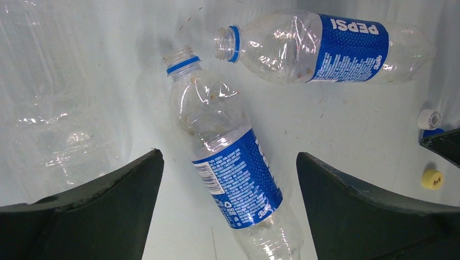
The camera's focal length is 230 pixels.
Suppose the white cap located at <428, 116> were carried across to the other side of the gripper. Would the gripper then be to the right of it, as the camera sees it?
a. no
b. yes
b. yes
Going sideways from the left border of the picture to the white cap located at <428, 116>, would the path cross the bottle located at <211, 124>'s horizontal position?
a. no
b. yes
b. yes
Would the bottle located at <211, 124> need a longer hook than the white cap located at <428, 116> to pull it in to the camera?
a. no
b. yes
a. no
